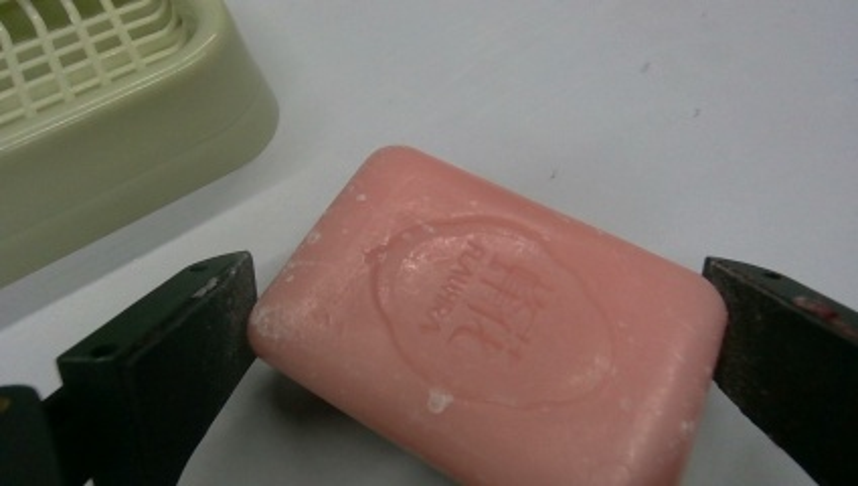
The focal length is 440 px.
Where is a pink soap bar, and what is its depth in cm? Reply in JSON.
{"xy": [508, 339], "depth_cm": 6.5}
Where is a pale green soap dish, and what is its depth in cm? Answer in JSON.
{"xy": [138, 106], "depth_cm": 9.8}
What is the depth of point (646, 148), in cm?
12.7
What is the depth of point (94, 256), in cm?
11.3
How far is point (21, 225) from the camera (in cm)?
10.1
